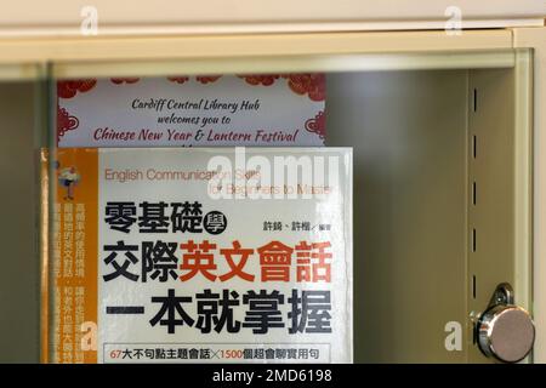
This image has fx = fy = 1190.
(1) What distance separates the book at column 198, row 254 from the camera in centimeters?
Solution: 68.2
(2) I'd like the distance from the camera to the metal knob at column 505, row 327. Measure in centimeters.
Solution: 62.3
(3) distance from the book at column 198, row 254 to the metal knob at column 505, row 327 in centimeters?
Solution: 17.8
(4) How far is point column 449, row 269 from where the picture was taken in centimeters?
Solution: 70.7
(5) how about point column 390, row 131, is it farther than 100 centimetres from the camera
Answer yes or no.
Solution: No
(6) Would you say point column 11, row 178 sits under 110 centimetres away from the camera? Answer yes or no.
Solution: Yes
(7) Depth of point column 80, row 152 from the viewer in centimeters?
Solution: 68.1
